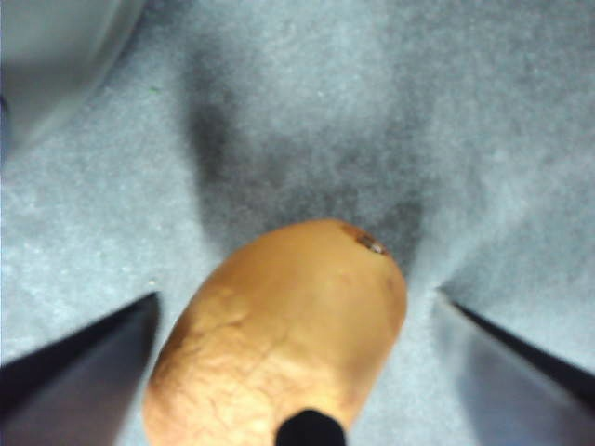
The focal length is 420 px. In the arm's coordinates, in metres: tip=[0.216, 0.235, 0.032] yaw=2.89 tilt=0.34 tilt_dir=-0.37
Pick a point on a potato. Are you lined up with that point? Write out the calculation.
Potato: pixel (280, 325)
Where the gripper would land: (308, 322)
Error right in the picture: about -0.002 m
Error up in the picture: about 0.010 m
Picture right, in the arm's axes = (cos(yaw), sin(yaw)) = (cos(2.89), sin(2.89)) = (-0.969, 0.249)
Picture up, in the arm's axes = (-sin(yaw), cos(yaw)) = (-0.249, -0.969)
Move = error right * picture right + error up * picture up = -0.002 * (-0.969, 0.249) + 0.010 * (-0.249, -0.969) = (-0.001, -0.010) m
New position = tip + move = (0.216, 0.235) + (-0.001, -0.010) = (0.215, 0.225) m
Length of the move = sqrt((-0.001)^2 + (-0.010)^2) = 0.010 m
Lined up (within 0.02 m)? 0.010 < 0.02, so yes
